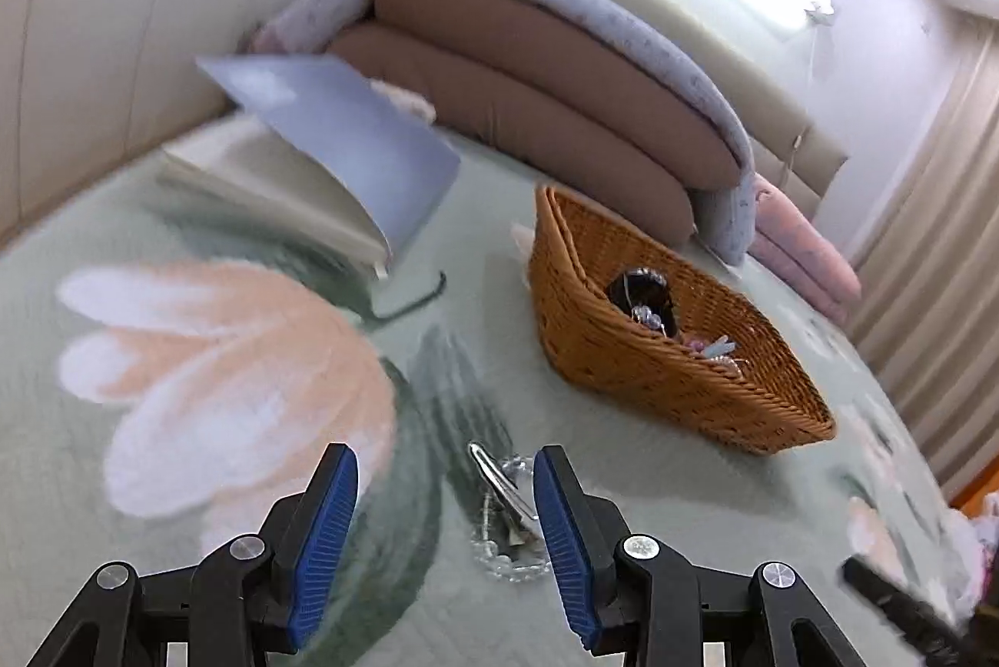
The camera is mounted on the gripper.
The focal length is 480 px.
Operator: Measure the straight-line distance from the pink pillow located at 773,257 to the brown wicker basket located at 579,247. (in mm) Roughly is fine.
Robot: around 1210 mm
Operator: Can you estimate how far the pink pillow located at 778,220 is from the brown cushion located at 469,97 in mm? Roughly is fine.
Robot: around 1099 mm
